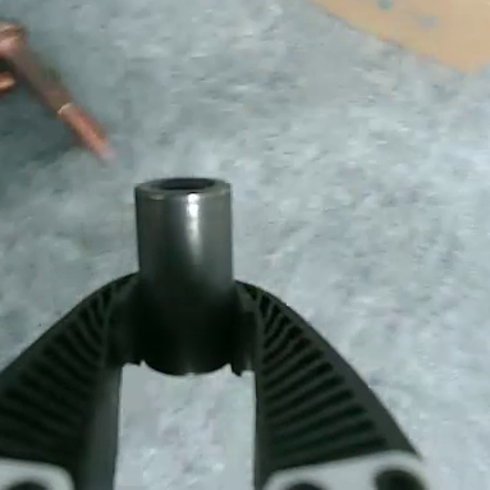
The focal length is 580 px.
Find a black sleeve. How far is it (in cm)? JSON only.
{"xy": [182, 241], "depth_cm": 10.2}
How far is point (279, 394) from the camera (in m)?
0.09
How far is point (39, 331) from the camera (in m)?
0.22
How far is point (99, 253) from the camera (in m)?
0.23
